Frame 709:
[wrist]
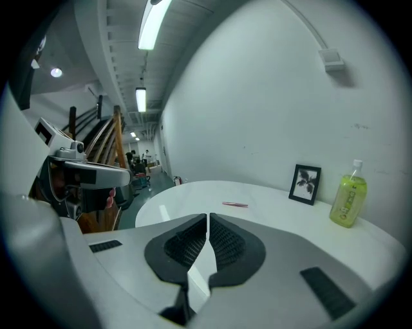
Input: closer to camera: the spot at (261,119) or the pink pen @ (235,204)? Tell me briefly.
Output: Going with the pink pen @ (235,204).
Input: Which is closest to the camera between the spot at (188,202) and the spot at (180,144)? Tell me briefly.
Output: The nearer one is the spot at (188,202).
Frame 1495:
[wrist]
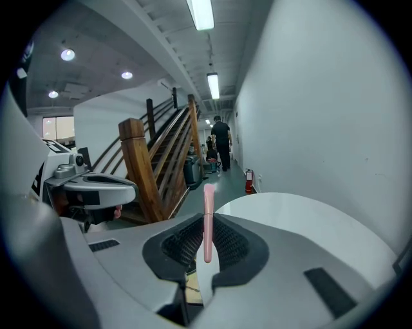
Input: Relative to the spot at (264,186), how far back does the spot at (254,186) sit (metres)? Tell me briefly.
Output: Just about 0.54 m.
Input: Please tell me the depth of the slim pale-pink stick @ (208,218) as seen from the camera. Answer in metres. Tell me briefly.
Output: Its depth is about 0.11 m.
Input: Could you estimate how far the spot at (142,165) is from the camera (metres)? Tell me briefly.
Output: Depth: 0.73 m.
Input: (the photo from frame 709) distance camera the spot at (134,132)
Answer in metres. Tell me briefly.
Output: Maybe 3.68 m.
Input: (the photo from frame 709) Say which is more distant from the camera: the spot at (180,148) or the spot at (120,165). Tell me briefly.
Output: I'd go with the spot at (120,165).
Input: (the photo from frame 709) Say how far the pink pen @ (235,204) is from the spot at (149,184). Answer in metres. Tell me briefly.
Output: Roughly 3.44 m in a straight line.
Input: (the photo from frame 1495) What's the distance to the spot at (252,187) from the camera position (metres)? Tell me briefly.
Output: It's roughly 1.81 m from the lens.
